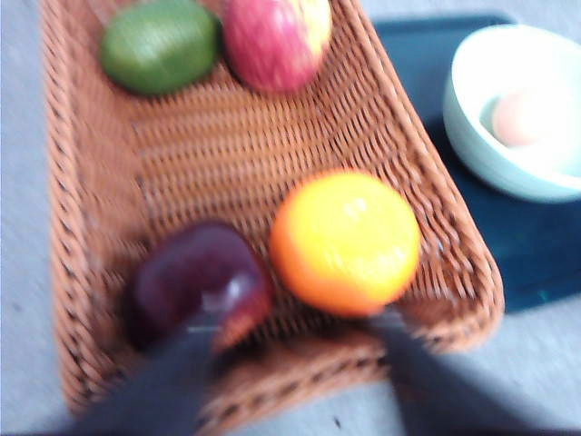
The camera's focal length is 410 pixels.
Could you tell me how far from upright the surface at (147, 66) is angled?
~21°
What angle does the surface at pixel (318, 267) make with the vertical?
~49°
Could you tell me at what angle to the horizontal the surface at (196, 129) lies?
~3°
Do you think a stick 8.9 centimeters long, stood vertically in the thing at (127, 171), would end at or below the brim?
No
